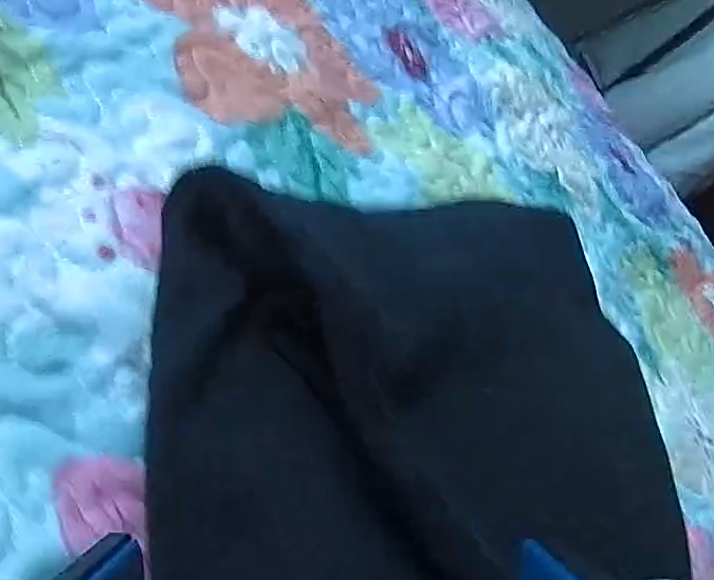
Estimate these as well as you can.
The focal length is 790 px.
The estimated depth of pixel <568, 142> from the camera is 665mm.
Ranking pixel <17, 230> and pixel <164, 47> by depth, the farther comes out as pixel <164, 47>.
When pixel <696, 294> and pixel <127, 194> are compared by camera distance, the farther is pixel <696, 294>.
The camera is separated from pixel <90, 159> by 268mm.
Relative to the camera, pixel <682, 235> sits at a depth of 821mm.
